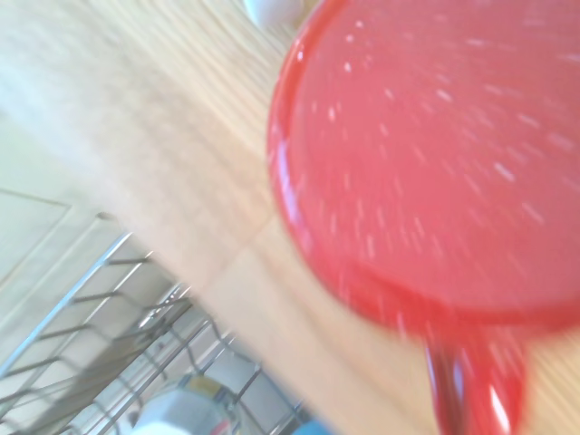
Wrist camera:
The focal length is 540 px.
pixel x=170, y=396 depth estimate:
42 centimeters.
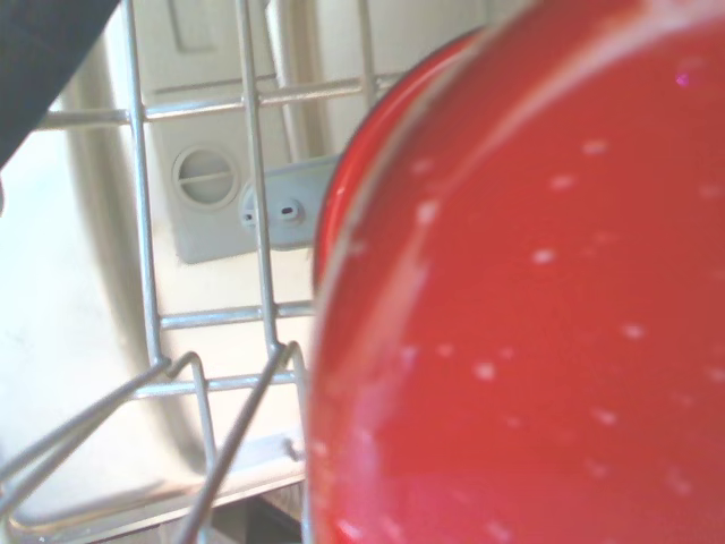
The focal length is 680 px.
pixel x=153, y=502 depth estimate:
44 centimeters.
